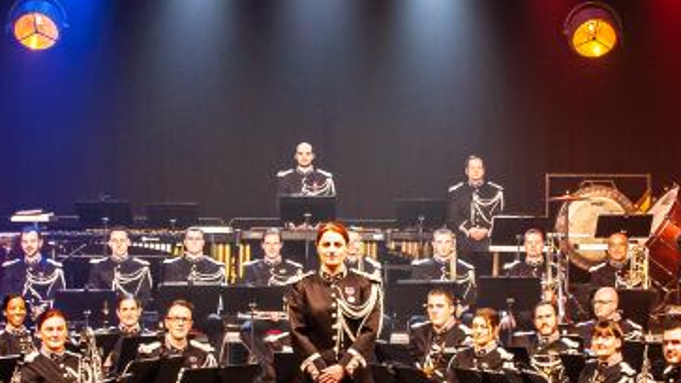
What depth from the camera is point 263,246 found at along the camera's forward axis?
14194 mm

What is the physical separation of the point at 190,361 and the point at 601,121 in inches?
340

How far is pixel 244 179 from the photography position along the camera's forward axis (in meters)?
16.7

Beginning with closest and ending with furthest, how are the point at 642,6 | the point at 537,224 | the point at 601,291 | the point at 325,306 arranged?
the point at 325,306 < the point at 601,291 < the point at 537,224 < the point at 642,6

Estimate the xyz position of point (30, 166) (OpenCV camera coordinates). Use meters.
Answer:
(-4.08, -0.33, 16.69)

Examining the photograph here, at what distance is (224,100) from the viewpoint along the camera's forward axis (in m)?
16.8

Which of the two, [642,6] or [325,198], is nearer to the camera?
[325,198]

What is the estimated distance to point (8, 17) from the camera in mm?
15534

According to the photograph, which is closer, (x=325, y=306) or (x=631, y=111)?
(x=325, y=306)

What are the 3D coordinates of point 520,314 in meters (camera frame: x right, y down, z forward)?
(1.87, 1.27, 12.97)

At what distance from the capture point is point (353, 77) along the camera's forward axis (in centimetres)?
1687

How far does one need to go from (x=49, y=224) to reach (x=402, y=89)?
16.3 ft

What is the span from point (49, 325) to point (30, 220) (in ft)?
20.9

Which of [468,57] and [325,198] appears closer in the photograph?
[325,198]

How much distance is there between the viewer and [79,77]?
55.1 feet

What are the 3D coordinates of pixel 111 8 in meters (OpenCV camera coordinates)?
(-3.02, -2.41, 16.75)

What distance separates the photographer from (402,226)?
14749 mm

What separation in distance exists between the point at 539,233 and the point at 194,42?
5.74m

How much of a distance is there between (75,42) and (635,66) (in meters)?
7.43

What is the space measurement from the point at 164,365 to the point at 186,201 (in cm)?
842

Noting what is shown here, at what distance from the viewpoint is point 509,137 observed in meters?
16.8

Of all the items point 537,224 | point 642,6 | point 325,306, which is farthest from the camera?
point 642,6

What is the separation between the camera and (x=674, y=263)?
14.6 meters
